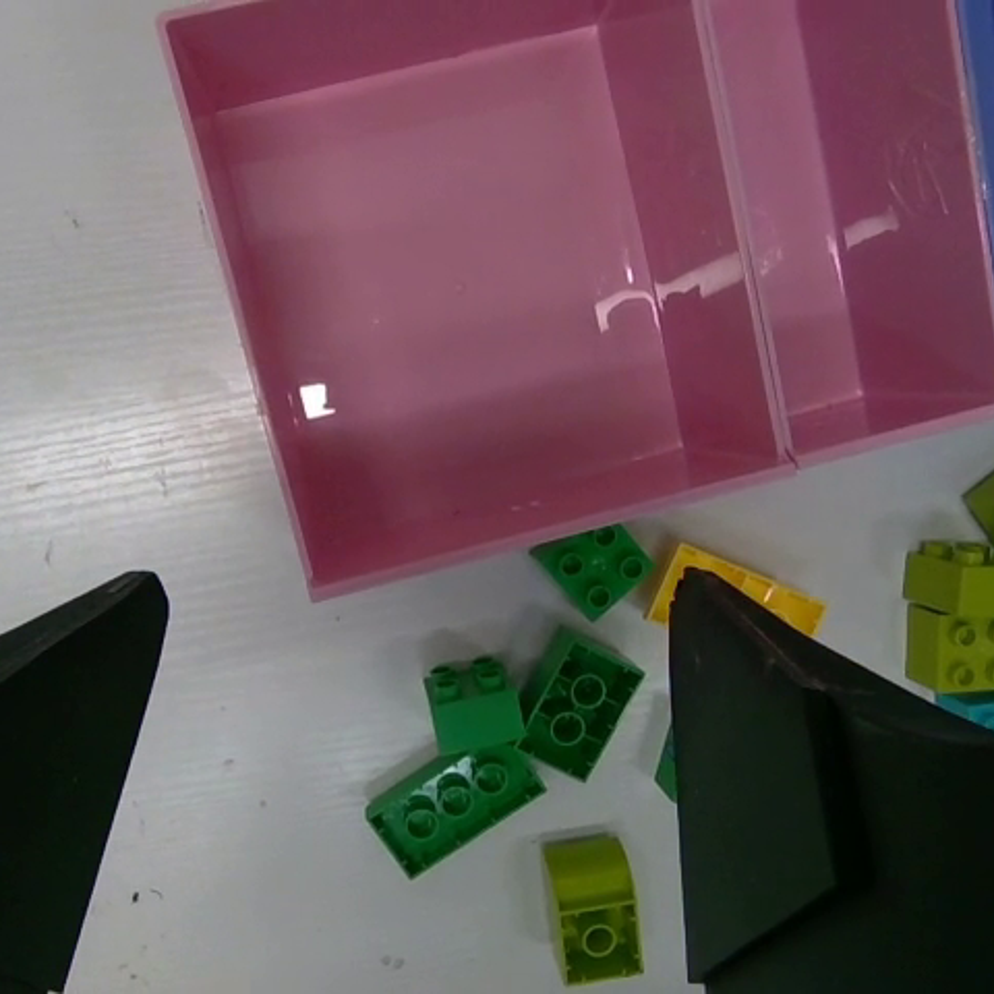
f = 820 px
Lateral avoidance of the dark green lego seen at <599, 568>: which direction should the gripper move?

left

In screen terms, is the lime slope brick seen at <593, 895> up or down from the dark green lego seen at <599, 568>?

down

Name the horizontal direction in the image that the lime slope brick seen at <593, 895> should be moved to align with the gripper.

left

